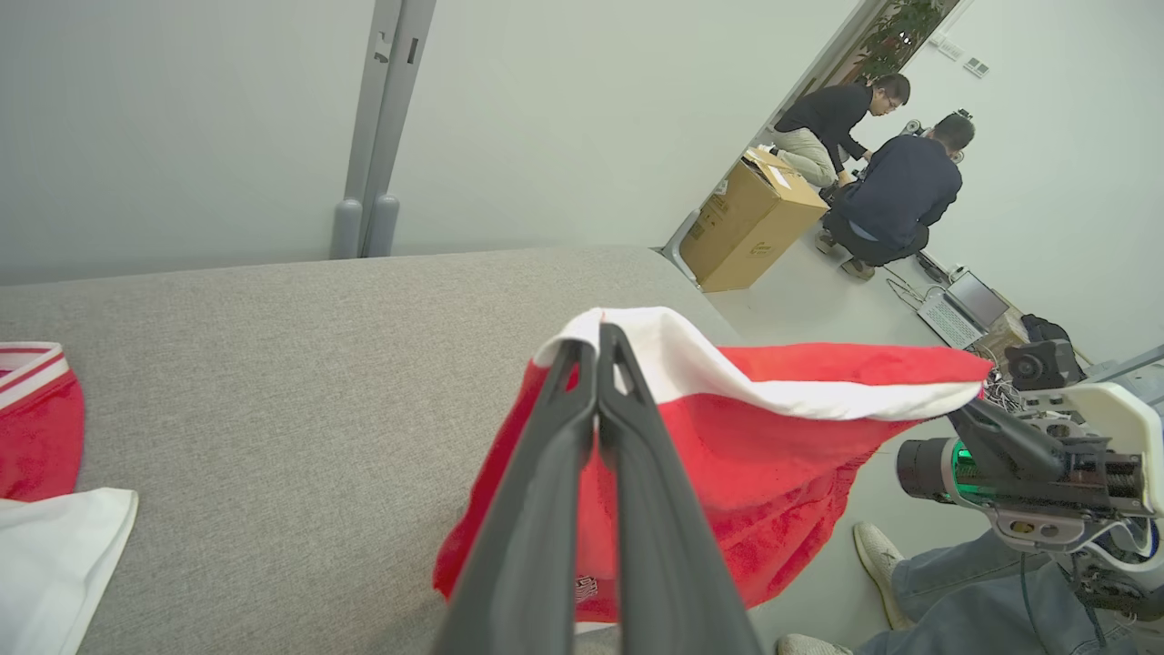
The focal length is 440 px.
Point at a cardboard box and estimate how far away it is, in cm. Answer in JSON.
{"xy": [757, 216], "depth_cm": 125.7}
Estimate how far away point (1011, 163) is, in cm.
269.4
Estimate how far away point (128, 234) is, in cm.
52.9
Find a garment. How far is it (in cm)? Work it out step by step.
Location: (907, 189)
Edges: (867, 231), (943, 145)
Size in pixels = √((943 - 867)² + (231 - 145)²) = 115 px
Real size ≈ 49.7 cm
Depth = focal length · real size / size in pixels = 440 · 49.7 / 115 = 190.2 cm
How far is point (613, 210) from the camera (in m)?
1.095
